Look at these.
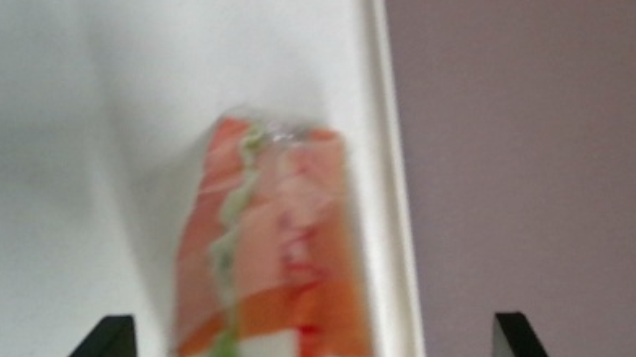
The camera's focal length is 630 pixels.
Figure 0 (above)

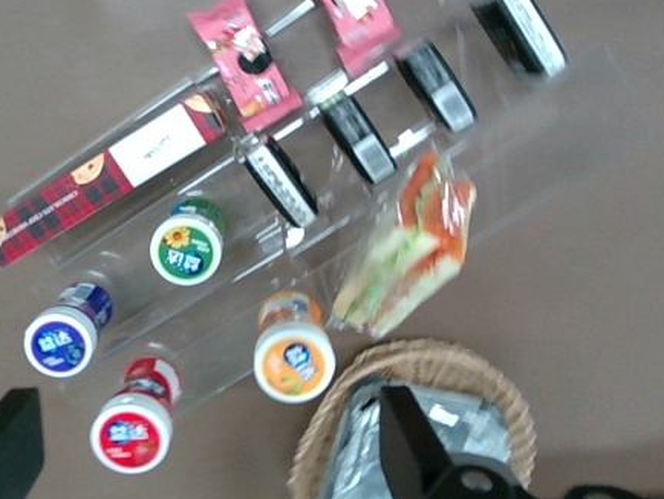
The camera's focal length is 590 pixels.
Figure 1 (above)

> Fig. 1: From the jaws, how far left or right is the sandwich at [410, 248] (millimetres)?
Right: 107 millimetres
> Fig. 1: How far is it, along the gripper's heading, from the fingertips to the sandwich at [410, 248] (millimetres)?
214 millimetres
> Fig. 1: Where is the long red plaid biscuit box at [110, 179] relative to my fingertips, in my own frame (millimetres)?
Left: 114 millimetres; up: 17 millimetres; forward: 355 millimetres
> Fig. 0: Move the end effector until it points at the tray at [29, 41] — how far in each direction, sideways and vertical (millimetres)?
Left: 106 millimetres; up: 68 millimetres
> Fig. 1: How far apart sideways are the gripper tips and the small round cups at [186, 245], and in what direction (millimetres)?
Left: 43 millimetres
